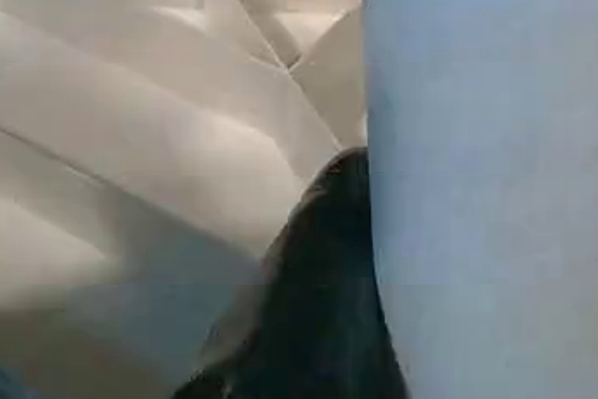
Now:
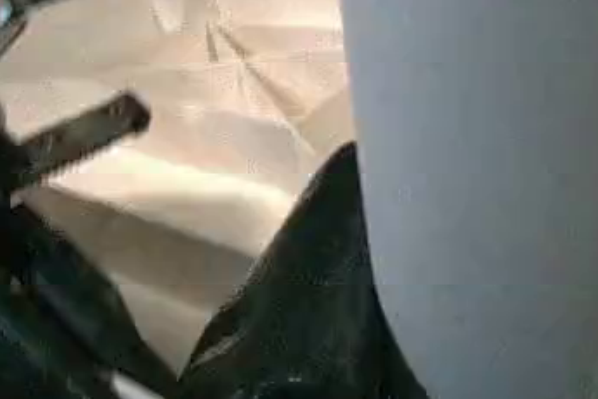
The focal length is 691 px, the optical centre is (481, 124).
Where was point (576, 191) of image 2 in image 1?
out of view
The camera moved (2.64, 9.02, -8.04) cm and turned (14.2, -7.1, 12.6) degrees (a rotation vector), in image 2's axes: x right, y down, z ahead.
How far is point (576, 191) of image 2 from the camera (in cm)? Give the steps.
In image 1: out of view, so can't triangulate
Depth by eye ≈ 5.4 cm
